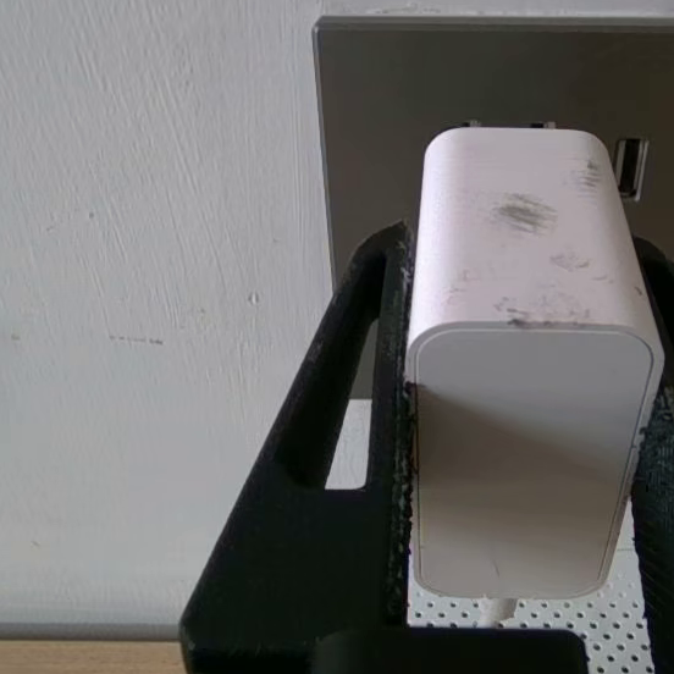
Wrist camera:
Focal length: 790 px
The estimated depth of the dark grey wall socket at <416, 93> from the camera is 0.144m.
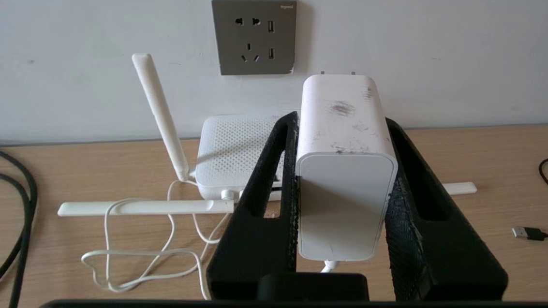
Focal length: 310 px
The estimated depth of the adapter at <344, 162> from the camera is 0.092m.
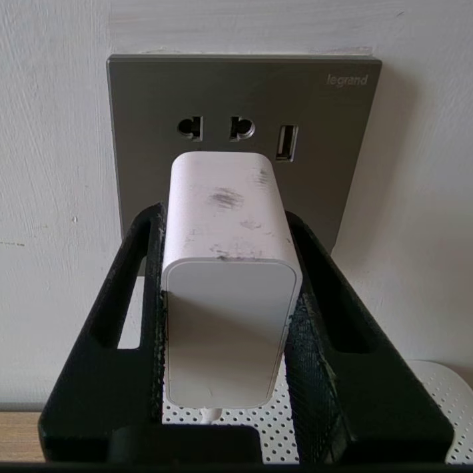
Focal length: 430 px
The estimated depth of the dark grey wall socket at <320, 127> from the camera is 0.145m.
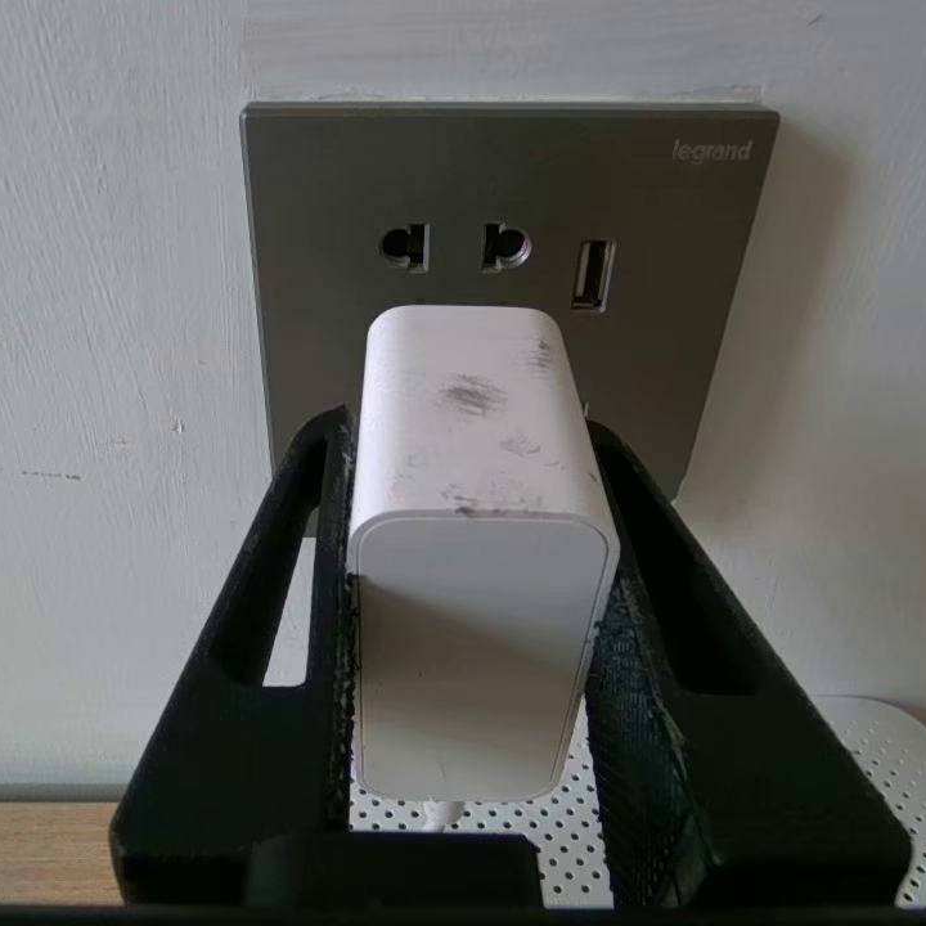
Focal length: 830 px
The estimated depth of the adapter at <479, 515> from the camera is 0.089m.
